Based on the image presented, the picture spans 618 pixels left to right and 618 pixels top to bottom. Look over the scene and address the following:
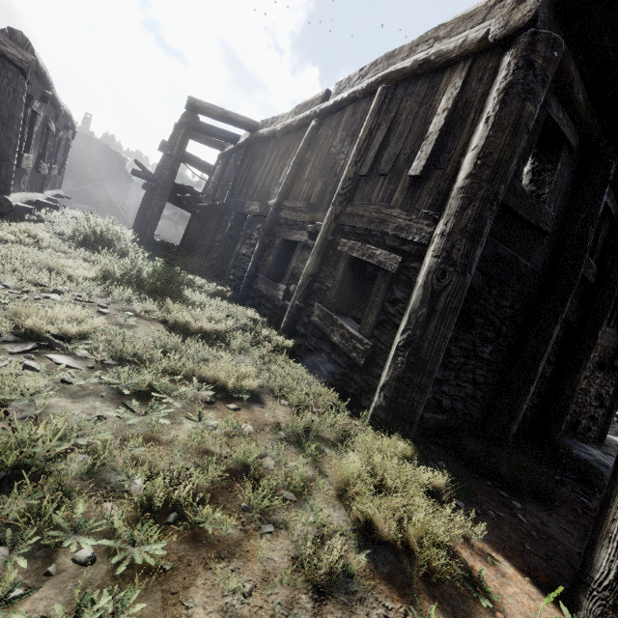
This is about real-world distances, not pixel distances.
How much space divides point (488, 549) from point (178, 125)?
1286cm

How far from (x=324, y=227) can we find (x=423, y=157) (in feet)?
6.33

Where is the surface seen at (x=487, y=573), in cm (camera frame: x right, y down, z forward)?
(120, 178, 208)

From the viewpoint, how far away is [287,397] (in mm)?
3445

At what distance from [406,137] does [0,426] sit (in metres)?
5.32

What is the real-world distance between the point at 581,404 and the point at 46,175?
53.6 feet

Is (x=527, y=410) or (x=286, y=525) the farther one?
(x=527, y=410)

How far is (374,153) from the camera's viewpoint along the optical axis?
497 centimetres

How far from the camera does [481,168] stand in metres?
3.29

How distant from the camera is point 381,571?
1783 millimetres

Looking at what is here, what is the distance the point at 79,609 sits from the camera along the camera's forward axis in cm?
111

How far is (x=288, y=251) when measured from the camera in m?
6.89

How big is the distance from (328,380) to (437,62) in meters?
4.77

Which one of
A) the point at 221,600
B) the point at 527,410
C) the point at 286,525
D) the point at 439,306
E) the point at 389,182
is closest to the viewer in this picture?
the point at 221,600

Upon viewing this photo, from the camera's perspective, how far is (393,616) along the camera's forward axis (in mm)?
1553

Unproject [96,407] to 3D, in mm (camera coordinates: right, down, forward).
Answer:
(-1505, 699, 2184)

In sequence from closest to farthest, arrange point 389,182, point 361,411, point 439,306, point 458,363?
point 439,306, point 361,411, point 458,363, point 389,182

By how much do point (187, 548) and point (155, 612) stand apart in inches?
11.1

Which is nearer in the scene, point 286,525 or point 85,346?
point 286,525

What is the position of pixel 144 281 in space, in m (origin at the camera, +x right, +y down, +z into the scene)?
(-2.91, -0.49, 5.45)

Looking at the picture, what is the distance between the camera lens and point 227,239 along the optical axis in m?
10.0

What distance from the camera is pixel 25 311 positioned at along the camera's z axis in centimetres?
291

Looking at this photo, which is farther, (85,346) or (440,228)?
(440,228)
